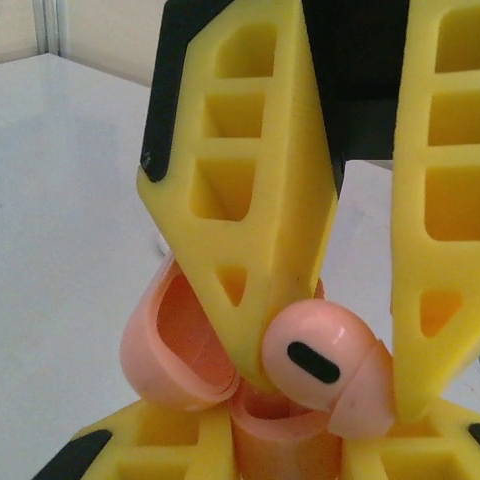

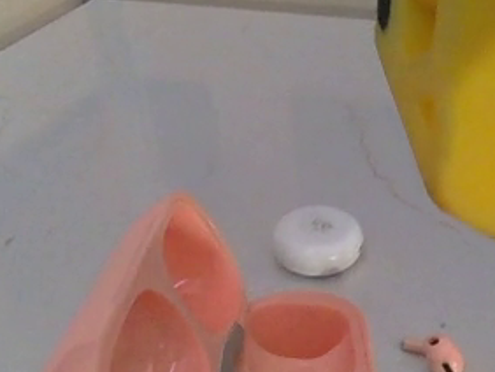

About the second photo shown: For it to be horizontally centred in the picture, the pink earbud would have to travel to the left.
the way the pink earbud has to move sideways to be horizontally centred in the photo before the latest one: left.
